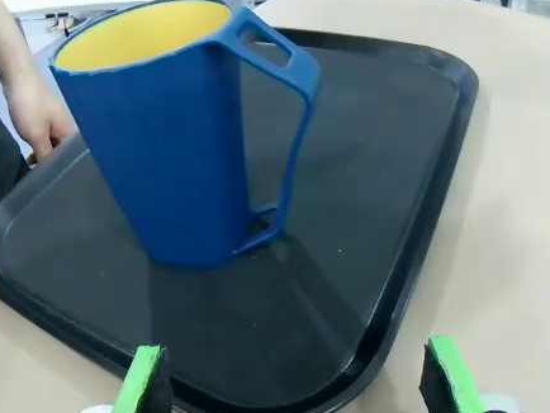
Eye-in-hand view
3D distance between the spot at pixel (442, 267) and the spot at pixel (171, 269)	139 millimeters.
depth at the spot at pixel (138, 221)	211 millimeters.
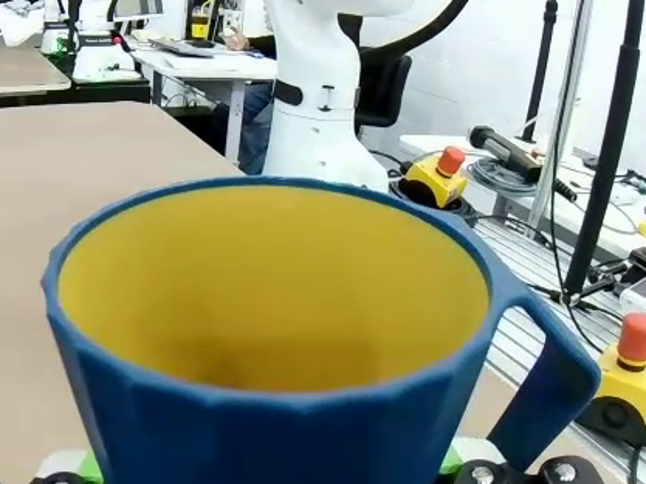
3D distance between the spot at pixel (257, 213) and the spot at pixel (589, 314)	652 millimeters.
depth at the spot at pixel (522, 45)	2600 millimeters.
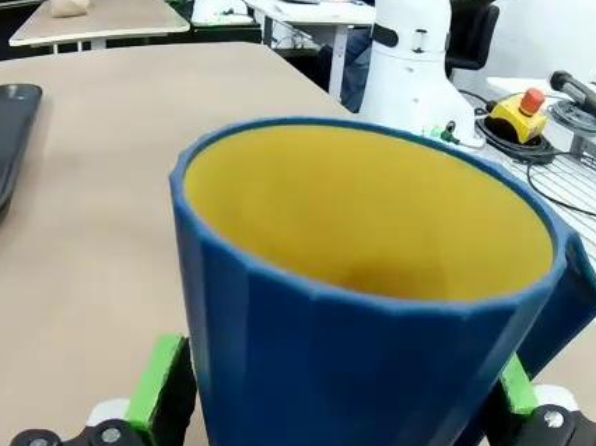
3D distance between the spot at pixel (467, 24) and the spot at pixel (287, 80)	2543 millimeters.
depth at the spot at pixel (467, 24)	2714 millimeters.
